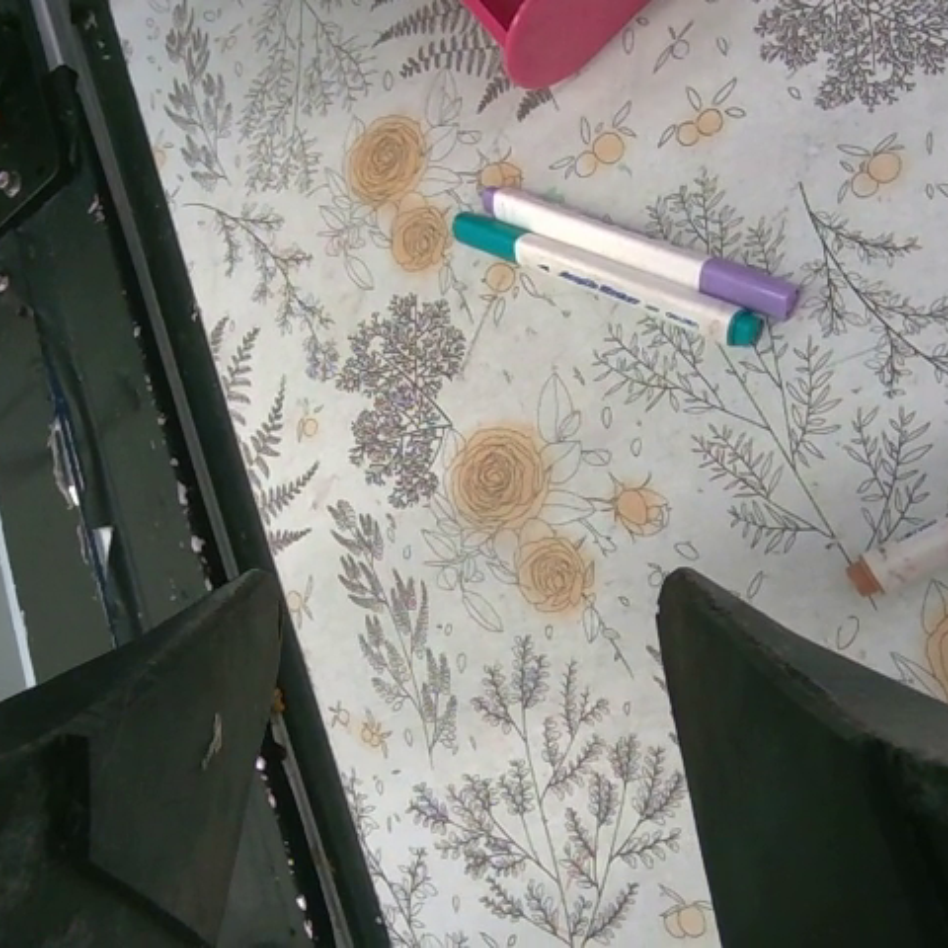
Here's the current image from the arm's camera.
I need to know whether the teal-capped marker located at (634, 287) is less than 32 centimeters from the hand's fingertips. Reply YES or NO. YES
